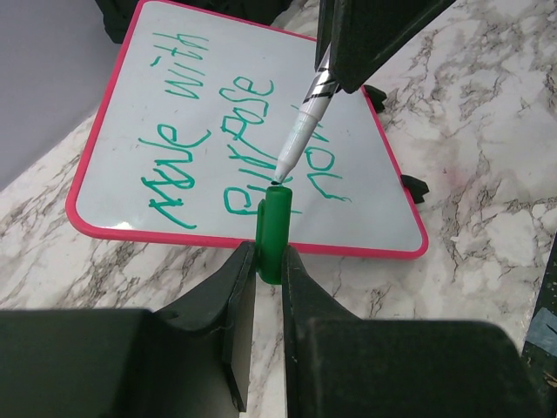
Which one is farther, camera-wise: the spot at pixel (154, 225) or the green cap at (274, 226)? It's the spot at pixel (154, 225).
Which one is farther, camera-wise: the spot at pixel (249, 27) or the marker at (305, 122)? It's the spot at pixel (249, 27).
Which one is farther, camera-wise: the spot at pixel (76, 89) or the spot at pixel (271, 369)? It's the spot at pixel (76, 89).
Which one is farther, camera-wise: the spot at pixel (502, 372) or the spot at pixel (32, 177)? It's the spot at pixel (32, 177).
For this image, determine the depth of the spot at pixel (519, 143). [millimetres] Around 359 mm.
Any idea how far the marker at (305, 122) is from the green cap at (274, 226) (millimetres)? About 43 mm apart.
